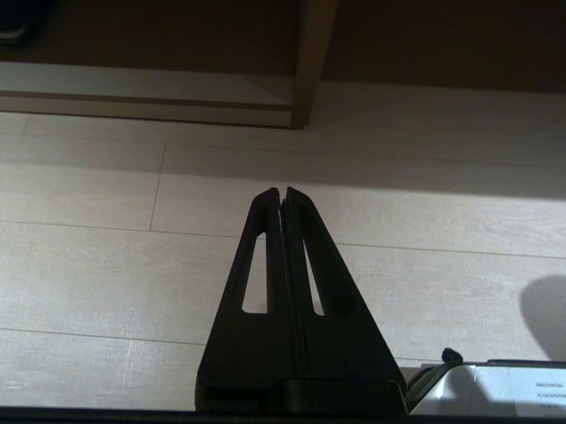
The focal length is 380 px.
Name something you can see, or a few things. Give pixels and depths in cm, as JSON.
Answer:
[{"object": "pale plank floor", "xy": [46, 265], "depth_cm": 67.6}]

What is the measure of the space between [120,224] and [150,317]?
0.19 meters

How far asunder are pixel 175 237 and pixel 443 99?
2.135 feet

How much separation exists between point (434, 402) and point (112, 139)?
0.73 meters

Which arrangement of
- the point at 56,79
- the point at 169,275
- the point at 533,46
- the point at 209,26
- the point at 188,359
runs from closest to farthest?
the point at 188,359 < the point at 169,275 < the point at 56,79 < the point at 209,26 < the point at 533,46

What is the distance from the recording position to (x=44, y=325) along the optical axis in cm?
63.5

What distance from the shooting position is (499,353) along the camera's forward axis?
686 mm

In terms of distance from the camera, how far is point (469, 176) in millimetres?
816

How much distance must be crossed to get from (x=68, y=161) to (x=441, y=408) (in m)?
0.76

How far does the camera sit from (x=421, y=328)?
0.69 m

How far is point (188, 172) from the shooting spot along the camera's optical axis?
772 millimetres

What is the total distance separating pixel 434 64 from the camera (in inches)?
36.25

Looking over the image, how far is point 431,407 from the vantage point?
41.3cm

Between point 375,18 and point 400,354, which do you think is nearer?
point 400,354

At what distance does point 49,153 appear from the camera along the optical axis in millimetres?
761

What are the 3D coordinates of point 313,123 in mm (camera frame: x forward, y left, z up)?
(838, -64, 191)

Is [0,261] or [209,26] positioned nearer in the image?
[0,261]

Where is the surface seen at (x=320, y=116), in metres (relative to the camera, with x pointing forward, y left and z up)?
(0.845, -0.079, 0.206)
